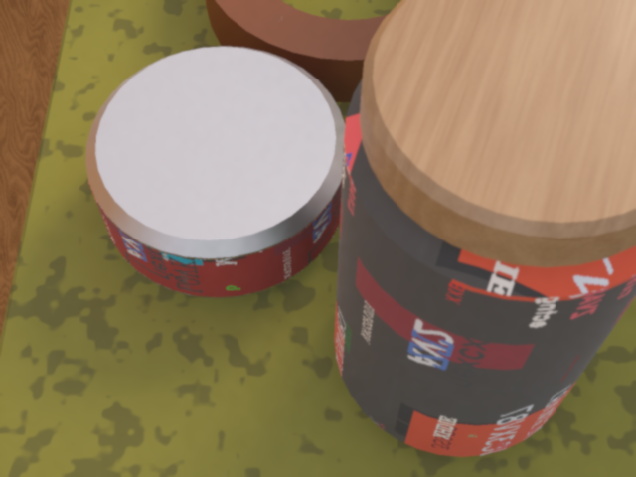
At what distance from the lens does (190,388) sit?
27.8 cm

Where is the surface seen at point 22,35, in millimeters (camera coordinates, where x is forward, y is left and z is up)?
(924, 309, 212)

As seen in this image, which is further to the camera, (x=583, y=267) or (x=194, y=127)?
(x=194, y=127)

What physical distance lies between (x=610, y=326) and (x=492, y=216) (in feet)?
0.21

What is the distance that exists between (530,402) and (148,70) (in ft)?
0.54

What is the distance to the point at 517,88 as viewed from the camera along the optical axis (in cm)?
17.1

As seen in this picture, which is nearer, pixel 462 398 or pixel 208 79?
pixel 462 398

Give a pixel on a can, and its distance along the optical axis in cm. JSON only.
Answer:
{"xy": [219, 170], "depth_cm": 27.8}

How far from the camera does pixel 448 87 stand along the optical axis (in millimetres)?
171

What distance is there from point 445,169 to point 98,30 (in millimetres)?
233

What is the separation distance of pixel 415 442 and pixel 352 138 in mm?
110

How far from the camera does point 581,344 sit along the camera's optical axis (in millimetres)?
200

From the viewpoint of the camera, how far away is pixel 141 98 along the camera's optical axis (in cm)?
29.2

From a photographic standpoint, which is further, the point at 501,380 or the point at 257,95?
the point at 257,95

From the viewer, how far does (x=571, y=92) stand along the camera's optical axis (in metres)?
0.17

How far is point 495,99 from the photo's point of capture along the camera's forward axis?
17.0 centimetres

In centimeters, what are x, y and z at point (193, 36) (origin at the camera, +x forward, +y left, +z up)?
(35.3, 5.0, 8.1)

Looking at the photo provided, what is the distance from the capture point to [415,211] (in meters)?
0.17
